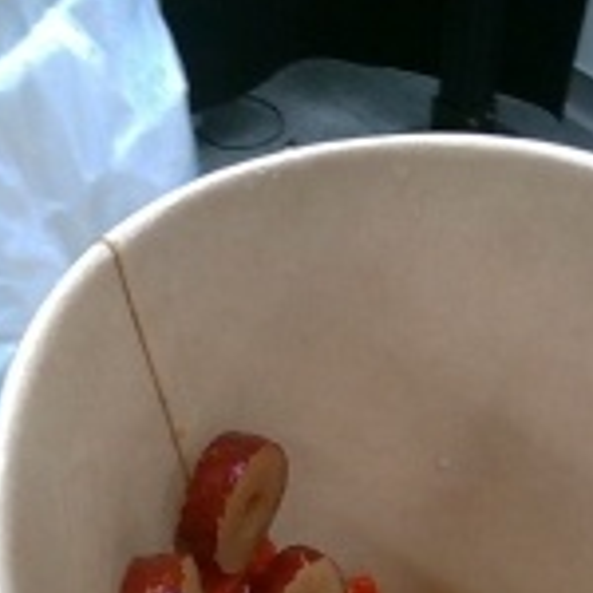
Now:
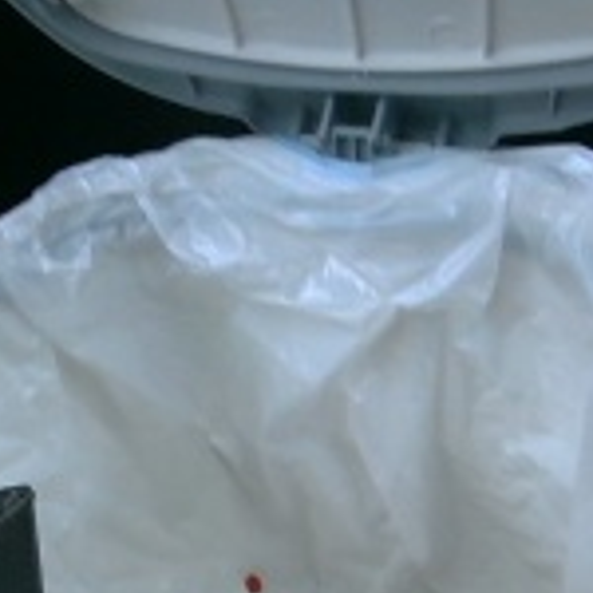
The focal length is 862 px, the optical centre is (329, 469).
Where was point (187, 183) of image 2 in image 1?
out of view
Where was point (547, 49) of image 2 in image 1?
out of view
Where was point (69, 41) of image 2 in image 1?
out of view
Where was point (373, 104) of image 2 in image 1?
out of view
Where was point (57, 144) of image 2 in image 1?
out of view
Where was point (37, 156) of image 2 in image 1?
out of view
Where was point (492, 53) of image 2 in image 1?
out of view
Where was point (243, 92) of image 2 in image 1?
out of view
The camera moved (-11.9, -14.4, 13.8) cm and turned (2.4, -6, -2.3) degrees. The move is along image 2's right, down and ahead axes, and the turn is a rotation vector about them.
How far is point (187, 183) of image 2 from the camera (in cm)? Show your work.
In image 1: out of view, so can't triangulate
Depth ≈ 24.0 cm
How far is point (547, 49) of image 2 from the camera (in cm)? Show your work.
In image 1: out of view, so can't triangulate
Depth ≈ 20.2 cm
